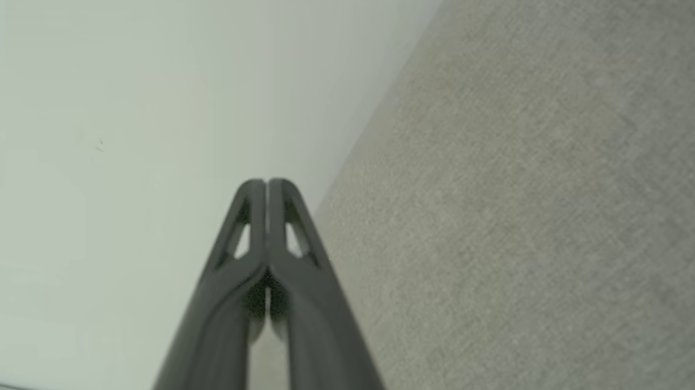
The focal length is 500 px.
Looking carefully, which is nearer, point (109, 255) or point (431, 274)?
point (431, 274)

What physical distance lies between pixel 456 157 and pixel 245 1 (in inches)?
13.71

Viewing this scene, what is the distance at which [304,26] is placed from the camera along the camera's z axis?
1.824 feet

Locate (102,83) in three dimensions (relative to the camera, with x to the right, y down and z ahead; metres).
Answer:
(-0.283, -0.130, 0.529)

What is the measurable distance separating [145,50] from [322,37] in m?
0.20

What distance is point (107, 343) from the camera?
0.80 metres

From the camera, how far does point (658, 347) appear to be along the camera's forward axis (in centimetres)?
16.7

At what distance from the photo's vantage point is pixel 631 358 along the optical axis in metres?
0.17

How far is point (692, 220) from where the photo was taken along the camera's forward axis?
0.17 m

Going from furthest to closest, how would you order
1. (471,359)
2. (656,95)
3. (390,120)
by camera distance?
(390,120) > (471,359) > (656,95)

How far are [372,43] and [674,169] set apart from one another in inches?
17.64

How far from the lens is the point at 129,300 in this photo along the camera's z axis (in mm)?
747

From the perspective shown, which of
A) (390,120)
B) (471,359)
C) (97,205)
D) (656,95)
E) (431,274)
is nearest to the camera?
(656,95)

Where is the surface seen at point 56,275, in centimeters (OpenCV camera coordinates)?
(-43.5, 12.4, 68.6)

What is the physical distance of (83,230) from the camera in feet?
2.12

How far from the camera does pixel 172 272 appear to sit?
73.1 centimetres

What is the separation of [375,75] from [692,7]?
438mm

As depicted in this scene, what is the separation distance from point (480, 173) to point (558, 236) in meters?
0.06

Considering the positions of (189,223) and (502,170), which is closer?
(502,170)

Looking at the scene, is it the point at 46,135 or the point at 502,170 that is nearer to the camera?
the point at 502,170

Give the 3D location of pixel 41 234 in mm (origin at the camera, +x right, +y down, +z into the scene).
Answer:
(-428, 57, 636)

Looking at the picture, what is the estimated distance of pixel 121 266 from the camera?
0.70 meters

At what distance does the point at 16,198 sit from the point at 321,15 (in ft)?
1.50
